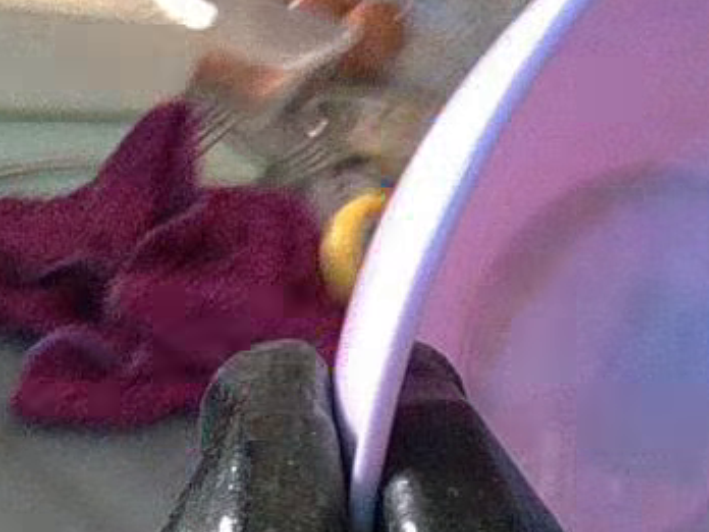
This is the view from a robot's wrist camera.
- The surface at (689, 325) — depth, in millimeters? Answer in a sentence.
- The distance between the lens and the surface at (689, 325) is 134 mm.
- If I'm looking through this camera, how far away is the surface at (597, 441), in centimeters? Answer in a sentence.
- Relative to the camera, the surface at (597, 441) sits at a depth of 13.1 cm.
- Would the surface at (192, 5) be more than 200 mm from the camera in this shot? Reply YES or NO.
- YES.
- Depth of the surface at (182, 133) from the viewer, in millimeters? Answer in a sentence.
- Measured from the camera, the surface at (182, 133) is 280 mm away.
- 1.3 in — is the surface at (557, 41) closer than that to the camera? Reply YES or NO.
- NO.
